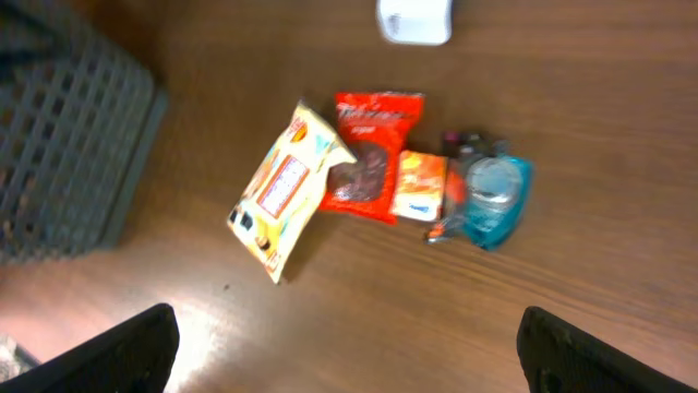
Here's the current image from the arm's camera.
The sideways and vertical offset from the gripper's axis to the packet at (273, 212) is 9.9cm to the left and 14.5cm down.
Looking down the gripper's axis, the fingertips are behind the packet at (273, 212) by 34.7cm.
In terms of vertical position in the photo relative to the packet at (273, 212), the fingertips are further down.
